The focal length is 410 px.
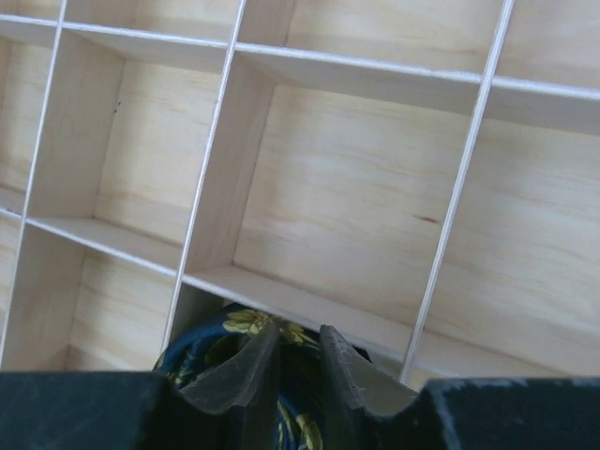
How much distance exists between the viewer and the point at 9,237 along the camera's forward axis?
301 millimetres

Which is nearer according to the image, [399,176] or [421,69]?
[421,69]

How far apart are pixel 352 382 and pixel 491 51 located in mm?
133

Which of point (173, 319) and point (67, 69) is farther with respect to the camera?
point (67, 69)

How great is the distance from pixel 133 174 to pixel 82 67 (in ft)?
0.22

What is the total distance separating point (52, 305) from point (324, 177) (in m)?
0.19

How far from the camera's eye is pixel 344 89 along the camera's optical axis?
205mm

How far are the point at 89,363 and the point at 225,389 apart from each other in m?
0.24

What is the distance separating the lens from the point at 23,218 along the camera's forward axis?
0.23m

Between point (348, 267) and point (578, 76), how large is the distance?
0.14m

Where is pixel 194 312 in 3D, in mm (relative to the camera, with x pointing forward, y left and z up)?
(210, 54, -45)

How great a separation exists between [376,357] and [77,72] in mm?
229

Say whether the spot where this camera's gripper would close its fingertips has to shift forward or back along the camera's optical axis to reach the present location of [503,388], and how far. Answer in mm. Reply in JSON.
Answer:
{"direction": "back", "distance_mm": 113}

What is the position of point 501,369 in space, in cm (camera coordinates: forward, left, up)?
(17.0, -8.5, -6.2)

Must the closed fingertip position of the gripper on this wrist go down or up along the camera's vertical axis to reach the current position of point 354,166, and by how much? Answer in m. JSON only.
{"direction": "up", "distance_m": 0.068}

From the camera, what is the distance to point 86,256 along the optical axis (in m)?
0.27

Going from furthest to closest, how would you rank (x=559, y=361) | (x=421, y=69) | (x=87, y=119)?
1. (x=87, y=119)
2. (x=559, y=361)
3. (x=421, y=69)

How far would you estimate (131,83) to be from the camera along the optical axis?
261mm

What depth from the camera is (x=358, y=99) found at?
211mm

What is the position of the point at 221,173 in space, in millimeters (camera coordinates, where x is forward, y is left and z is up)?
(203, 39, 25)

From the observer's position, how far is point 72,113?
0.24m

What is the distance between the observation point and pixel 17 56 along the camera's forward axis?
299 mm

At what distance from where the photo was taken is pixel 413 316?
0.20 meters

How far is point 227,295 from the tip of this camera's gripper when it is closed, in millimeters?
51

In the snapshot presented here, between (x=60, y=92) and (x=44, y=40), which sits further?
(x=44, y=40)

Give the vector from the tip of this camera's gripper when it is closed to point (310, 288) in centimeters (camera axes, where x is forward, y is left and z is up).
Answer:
(7.4, -0.7, 0.4)

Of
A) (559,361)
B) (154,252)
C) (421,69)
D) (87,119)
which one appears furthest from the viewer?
(87,119)
